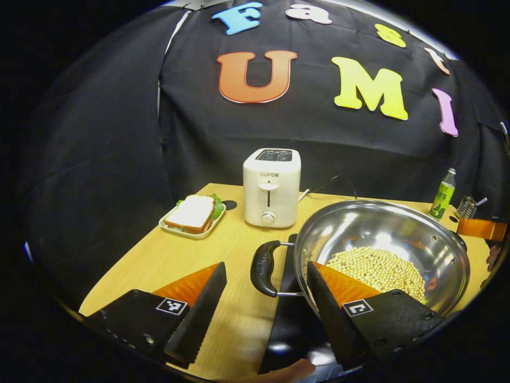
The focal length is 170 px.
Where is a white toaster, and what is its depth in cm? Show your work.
Pixel: (272, 166)
Edges: (244, 187), (299, 187)
Span in the image = 299 - 244 = 55 px
True span ~ 11.1 cm
Distance = focal length * true span / span in the image = 170 * 11.1 / 55 = 34.3 cm
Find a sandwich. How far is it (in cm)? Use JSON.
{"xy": [194, 214], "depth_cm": 33.4}
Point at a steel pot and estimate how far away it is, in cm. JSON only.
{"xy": [357, 222], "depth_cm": 26.2}
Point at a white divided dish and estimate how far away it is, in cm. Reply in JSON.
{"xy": [201, 235], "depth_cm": 30.8}
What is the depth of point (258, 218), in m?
0.364
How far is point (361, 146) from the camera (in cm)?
56.3
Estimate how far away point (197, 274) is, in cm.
11.3
